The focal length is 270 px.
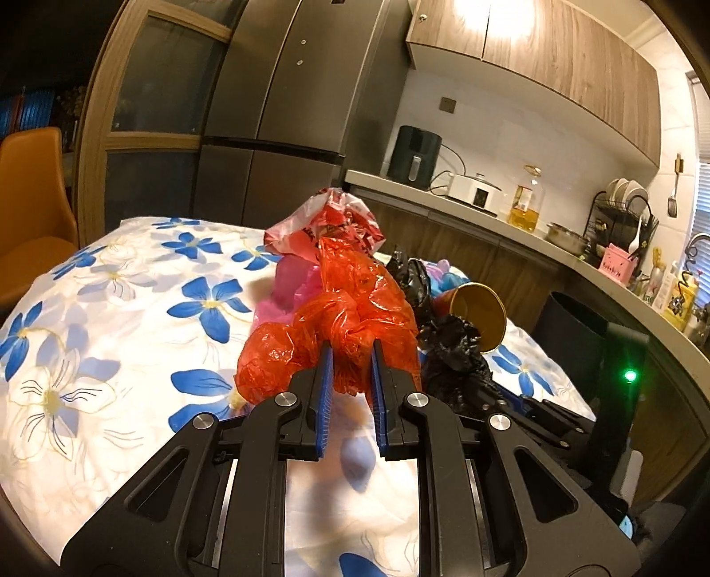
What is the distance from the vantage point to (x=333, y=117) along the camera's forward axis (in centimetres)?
80.7

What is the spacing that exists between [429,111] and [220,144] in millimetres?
1119

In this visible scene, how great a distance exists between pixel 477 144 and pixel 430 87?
432 mm

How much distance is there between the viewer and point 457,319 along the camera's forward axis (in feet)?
0.702

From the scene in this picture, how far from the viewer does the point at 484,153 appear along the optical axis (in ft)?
4.119

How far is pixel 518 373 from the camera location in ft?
0.952

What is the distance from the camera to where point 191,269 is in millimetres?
300

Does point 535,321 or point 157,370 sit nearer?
point 157,370

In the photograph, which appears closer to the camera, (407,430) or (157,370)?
(407,430)

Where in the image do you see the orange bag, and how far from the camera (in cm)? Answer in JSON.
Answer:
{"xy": [355, 320], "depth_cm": 12.6}

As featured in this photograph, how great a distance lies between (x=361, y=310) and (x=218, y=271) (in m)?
0.251

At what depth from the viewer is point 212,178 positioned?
1.035 metres

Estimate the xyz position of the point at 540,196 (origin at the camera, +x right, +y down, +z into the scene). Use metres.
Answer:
(0.940, -0.430, 1.060)

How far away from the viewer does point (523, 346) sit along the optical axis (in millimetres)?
348

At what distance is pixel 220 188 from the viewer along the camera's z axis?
40.73 inches

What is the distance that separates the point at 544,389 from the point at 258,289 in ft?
1.265

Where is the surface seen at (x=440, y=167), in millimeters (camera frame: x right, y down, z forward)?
(492, -638, 1350)

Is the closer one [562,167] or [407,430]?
[407,430]
